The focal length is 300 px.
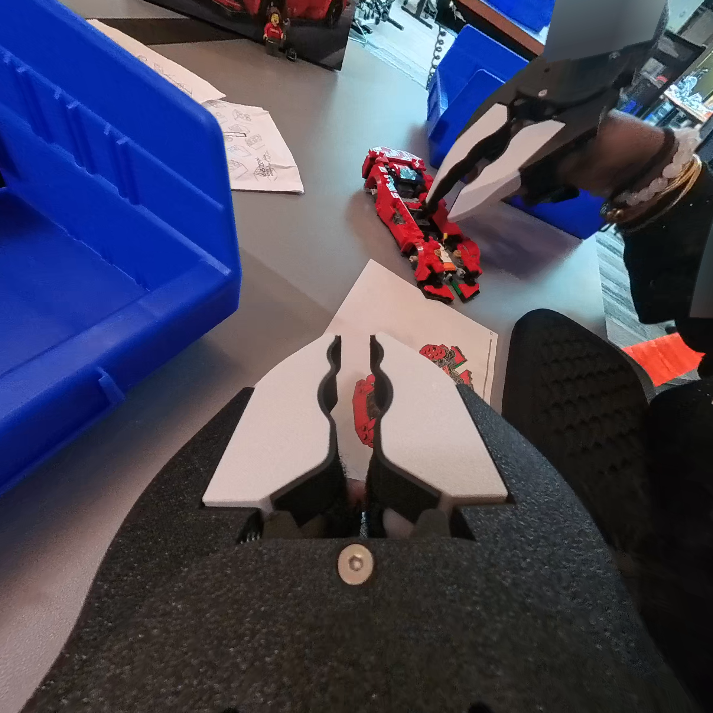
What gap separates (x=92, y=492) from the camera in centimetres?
11.7

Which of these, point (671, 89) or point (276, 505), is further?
point (671, 89)

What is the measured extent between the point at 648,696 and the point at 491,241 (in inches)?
14.56

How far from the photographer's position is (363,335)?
20.6cm

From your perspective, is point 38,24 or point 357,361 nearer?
point 38,24

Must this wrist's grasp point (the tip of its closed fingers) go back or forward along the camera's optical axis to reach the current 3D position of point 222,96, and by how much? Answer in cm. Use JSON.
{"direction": "forward", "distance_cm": 13.8}

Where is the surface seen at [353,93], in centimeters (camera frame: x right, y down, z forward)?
(-0.5, -37.6, 42.7)

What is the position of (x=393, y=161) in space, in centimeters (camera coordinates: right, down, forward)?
(3.6, -19.2, 29.5)

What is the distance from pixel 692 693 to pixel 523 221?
0.44m

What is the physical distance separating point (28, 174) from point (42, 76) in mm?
62

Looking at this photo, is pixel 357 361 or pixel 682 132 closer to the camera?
pixel 357 361

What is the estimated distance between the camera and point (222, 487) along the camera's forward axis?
0.07m

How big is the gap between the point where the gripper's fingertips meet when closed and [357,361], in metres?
0.05

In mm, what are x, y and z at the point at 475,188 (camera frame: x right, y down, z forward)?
(91, -129, 230)

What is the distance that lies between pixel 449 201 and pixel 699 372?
327 millimetres

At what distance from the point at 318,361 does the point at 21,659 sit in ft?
0.42

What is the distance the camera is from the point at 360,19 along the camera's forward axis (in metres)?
3.16

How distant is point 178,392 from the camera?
0.482 ft

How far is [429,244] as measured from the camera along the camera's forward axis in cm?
25.3

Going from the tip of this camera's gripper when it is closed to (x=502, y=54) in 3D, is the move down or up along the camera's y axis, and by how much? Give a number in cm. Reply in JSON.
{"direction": "up", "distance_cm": 42.8}

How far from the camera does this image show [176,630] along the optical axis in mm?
43

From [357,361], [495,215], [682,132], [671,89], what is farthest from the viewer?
[671,89]

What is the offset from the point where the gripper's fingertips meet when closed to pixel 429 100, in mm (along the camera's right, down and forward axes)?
(104, -359, 285)

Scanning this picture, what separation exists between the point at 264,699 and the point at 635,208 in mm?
377

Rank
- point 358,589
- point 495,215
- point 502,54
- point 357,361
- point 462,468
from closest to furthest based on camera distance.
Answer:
point 358,589
point 462,468
point 357,361
point 495,215
point 502,54

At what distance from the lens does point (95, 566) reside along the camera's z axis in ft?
0.35

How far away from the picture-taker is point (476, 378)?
0.22m
